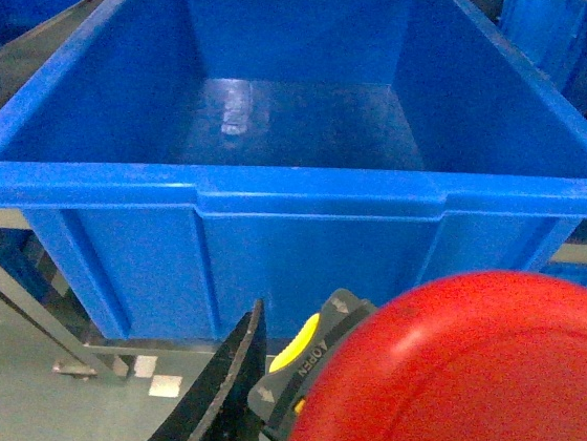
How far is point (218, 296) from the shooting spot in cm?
26.9

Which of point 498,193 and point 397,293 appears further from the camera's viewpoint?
point 397,293

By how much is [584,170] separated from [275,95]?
1.491ft

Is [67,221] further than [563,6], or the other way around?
[563,6]

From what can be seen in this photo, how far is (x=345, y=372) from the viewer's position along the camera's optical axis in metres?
0.063

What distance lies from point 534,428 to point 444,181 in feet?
0.526

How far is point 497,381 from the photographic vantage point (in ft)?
0.213

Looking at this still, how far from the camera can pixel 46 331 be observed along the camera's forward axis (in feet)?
2.393

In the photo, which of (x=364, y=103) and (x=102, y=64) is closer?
(x=102, y=64)

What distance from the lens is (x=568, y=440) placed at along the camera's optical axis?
0.058m

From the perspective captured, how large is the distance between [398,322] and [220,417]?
0.032m

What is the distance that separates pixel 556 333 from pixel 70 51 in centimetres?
32.4

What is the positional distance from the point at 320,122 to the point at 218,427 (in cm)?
53.3

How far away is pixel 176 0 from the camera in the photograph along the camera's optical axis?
0.544 meters

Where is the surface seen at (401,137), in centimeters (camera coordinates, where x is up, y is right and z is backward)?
(10.7, 14.1, -54.5)

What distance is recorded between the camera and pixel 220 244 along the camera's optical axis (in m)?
0.230

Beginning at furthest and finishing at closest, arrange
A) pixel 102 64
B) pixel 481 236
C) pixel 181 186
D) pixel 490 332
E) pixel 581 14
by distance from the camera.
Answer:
pixel 581 14 → pixel 102 64 → pixel 481 236 → pixel 181 186 → pixel 490 332

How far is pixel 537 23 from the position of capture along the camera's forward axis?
0.651 meters

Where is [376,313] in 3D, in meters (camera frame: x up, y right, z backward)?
(-0.017, 0.015, -0.075)

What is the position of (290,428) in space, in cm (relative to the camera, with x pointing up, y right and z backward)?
(-4.1, 0.0, -8.2)

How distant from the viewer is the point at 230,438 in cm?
6.9

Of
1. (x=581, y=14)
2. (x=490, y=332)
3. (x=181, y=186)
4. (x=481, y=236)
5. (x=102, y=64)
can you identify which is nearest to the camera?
(x=490, y=332)

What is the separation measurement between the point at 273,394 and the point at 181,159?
0.452m
